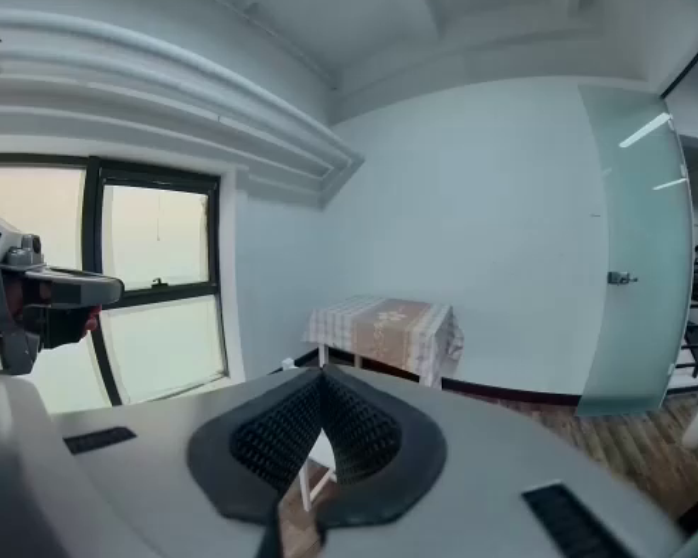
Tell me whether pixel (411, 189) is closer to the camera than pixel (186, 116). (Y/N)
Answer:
N
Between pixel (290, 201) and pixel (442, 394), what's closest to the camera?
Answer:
Pixel (442, 394)
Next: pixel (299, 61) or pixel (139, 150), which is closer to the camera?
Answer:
Pixel (139, 150)
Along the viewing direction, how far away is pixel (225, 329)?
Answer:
1.52 meters
